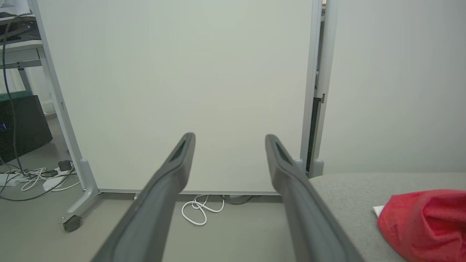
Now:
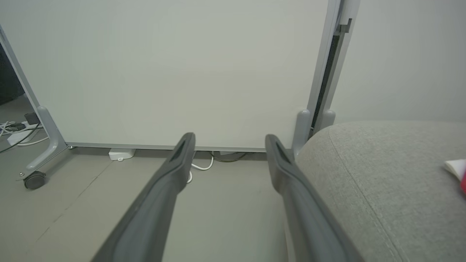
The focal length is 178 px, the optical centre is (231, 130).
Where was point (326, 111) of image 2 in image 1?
[316, 160]
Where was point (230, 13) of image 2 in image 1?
[236, 93]
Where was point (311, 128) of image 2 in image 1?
[306, 173]
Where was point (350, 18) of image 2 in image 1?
[323, 93]
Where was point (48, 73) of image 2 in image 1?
[95, 134]
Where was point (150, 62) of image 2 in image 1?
[177, 127]
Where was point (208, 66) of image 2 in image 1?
[220, 129]
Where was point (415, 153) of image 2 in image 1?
[359, 201]
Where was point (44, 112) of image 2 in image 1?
[85, 164]
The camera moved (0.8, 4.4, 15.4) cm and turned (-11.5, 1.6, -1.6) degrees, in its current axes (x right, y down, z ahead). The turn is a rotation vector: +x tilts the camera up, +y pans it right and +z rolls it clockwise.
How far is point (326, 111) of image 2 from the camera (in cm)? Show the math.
Same point in image 1: (316, 160)
Lens distortion: small
Without the rotation = (316, 160) rotated by (11.5, -1.6, 1.6) degrees = (308, 126)
Shift in x = 308 - 326 = -18 px
Pixels from centre = 308 - 231 = 77 px
Depth = (focal length * move right - pixels from centre * move ahead) / shift = (178 * 0.8 - 77 * 15.4) / (-18) = (142.4 - 1185.8) / (-18) = -1043.4 / (-18) = 58.0 cm
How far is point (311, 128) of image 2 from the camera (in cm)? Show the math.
Same point in image 1: (306, 173)
Lens distortion: small
Without the rotation = (306, 173) rotated by (11.5, -1.6, 1.6) degrees = (297, 138)
Shift in x = 297 - 311 = -14 px
Pixels from centre = 297 - 231 = 66 px
Depth = (focal length * move right - pixels from centre * move ahead) / shift = (178 * 0.8 - 66 * 15.4) / (-14) = (142.4 - 1016.4) / (-14) = -874 / (-14) = 62.4 cm
